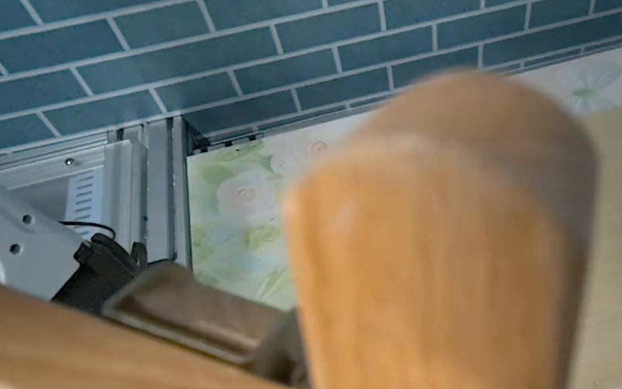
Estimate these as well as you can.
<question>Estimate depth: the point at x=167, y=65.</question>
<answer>0.681 m</answer>
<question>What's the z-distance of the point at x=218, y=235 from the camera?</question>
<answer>0.611 m</answer>
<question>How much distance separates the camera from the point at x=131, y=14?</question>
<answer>0.643 m</answer>
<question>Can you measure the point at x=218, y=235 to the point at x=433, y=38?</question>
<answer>0.345 m</answer>
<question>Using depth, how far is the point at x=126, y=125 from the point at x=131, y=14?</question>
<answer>0.137 m</answer>
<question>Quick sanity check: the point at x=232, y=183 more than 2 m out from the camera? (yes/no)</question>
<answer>No</answer>
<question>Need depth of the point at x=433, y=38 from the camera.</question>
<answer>0.672 m</answer>
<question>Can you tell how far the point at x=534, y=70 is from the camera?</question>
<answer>0.676 m</answer>
